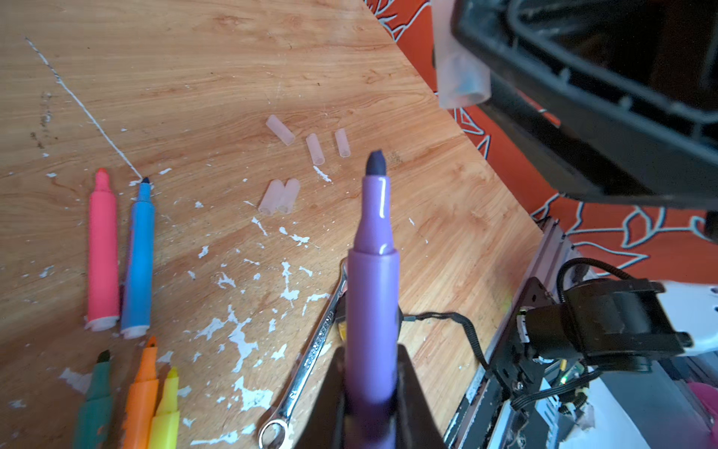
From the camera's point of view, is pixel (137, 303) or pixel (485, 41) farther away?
Between pixel (137, 303) and pixel (485, 41), the one that lies farther from the camera is pixel (137, 303).
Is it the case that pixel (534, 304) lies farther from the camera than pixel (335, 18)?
no
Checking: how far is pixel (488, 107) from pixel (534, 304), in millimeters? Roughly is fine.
The segment joining pixel (488, 107) and pixel (534, 304) has a length of 416 mm.
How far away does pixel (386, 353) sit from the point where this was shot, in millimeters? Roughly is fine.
Looking through the camera, pixel (386, 353) is about 71 mm away.
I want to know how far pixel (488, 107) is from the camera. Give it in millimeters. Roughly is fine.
The distance from the camera to pixel (488, 107) is 90 mm.
